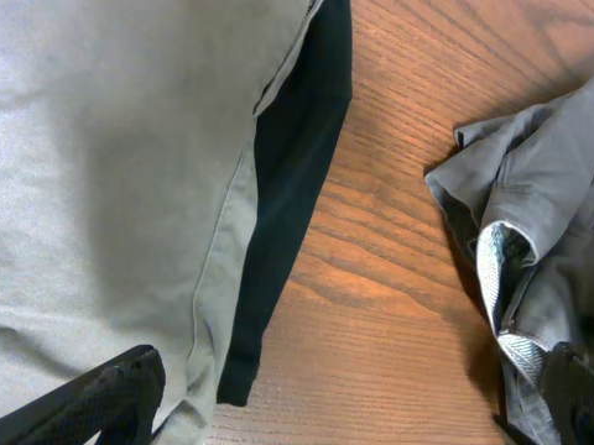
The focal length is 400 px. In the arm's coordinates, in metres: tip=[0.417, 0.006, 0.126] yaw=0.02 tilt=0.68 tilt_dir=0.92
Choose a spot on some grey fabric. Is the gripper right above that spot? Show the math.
Grey fabric: pixel (110, 98)
Going straight down, the gripper lands at: (244, 300)
Offset right in the picture ≈ -0.061 m
Offset up in the picture ≈ 0.090 m
Picture right, in the arm's axes = (cos(yaw), sin(yaw)) = (cos(0.02), sin(0.02)) = (1.000, 0.020)
Picture up, in the arm's axes = (-sin(yaw), cos(yaw)) = (-0.020, 1.000)
Move = offset right × picture right + offset up × picture up = -0.061 × (1.000, 0.020) + 0.090 × (-0.020, 1.000) = (-0.063, 0.089) m
Target = tip + move = (0.417, 0.006) + (-0.063, 0.089) = (0.354, 0.095) m
Length of the move = √((-0.063)² + 0.089²) = 0.109 m
Lined up (within 0.02 m)? 0.109 ≥ 0.02, so no
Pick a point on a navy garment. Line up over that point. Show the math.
Navy garment: pixel (300, 122)
Going straight down, the gripper lands at: (244, 300)
Offset right in the picture ≈ 0.027 m
Offset up in the picture ≈ 0.095 m
Picture right, in the arm's axes = (cos(yaw), sin(yaw)) = (cos(0.02), sin(0.02)) = (1.000, 0.020)
Picture up, in the arm's axes = (-sin(yaw), cos(yaw)) = (-0.020, 1.000)
Move = offset right × picture right + offset up × picture up = 0.027 × (1.000, 0.020) + 0.095 × (-0.020, 1.000) = (0.025, 0.096) m
Target = tip + move = (0.417, 0.006) + (0.025, 0.096) = (0.442, 0.102) m
Length of the move = √(0.025² + 0.096²) = 0.099 m
Lined up before the move (within 0.02 m)? 0.099 ≥ 0.02, so no
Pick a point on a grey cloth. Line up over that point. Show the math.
Grey cloth: pixel (567, 195)
Going straight down, the gripper lands at: (244, 300)
Offset right in the picture ≈ 0.173 m
Offset up in the picture ≈ 0.060 m
Picture right, in the arm's axes = (cos(yaw), sin(yaw)) = (cos(0.02), sin(0.02)) = (1.000, 0.020)
Picture up, in the arm's axes = (-sin(yaw), cos(yaw)) = (-0.020, 1.000)
Move = offset right × picture right + offset up × picture up = 0.173 × (1.000, 0.020) + 0.060 × (-0.020, 1.000) = (0.172, 0.063) m
Target = tip + move = (0.417, 0.006) + (0.172, 0.063) = (0.589, 0.069) m
Length of the move = √(0.172² + 0.063²) = 0.183 m
Lined up before the move (within 0.02 m)? 0.183 ≥ 0.02, so no
